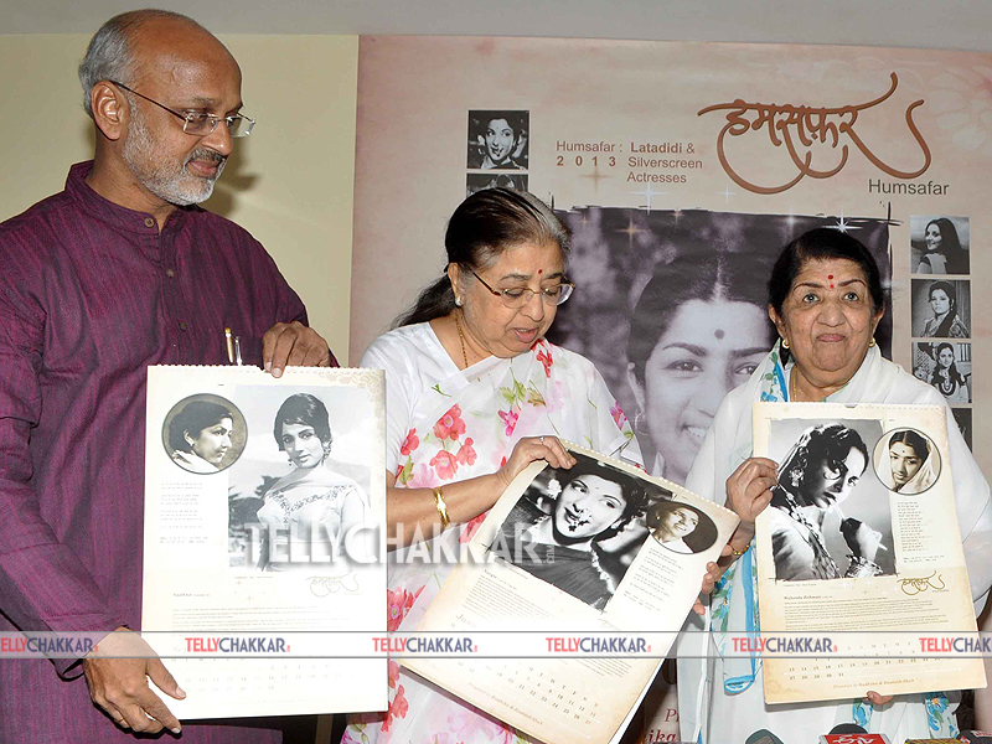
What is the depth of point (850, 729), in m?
2.178
